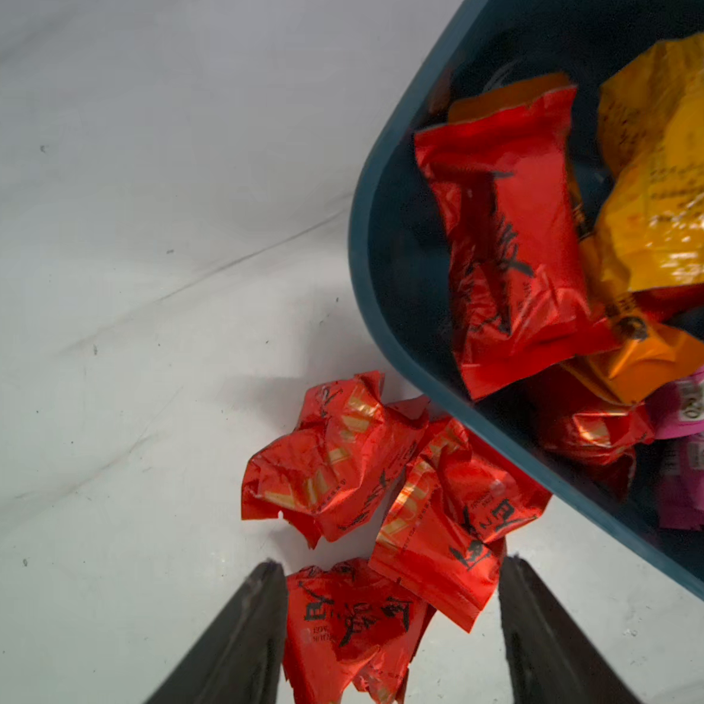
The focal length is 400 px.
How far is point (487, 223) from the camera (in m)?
0.129
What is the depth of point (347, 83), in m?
0.166
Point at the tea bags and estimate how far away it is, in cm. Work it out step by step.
Position in the image: (513, 240)
Endpoints: (489, 92), (544, 369)
Size in the image = √((544 - 489)² + (369 - 92)²) = 282 px
Physical size ≈ 8.8 cm
Distance from the camera = focal length × physical size / size in the image = 400 × 8.8 / 282 = 12.5 cm
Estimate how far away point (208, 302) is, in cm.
17.2
